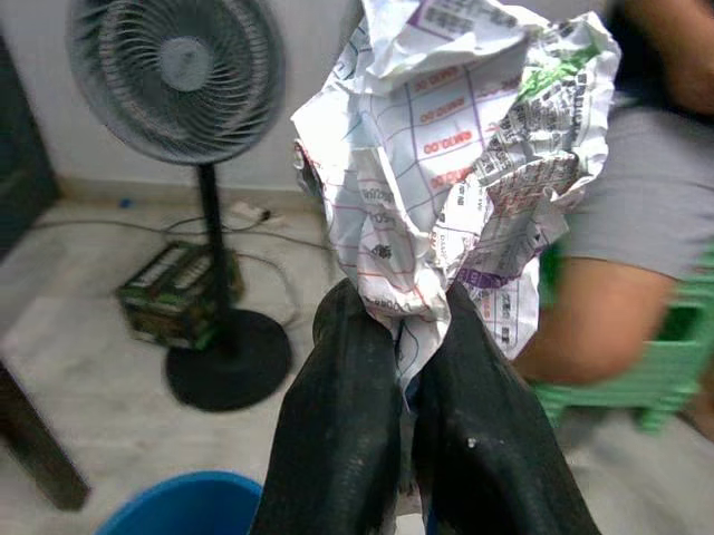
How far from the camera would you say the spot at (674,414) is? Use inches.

Roughly 40.3 in.

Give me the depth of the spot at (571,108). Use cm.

7.3 cm or so.

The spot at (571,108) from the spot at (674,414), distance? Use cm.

roughly 123.1 cm

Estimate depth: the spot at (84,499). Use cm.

It's roughly 79.3 cm from the lens.

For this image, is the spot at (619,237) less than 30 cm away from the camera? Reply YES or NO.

NO.

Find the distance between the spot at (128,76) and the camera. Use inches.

Roughly 21.6 in.

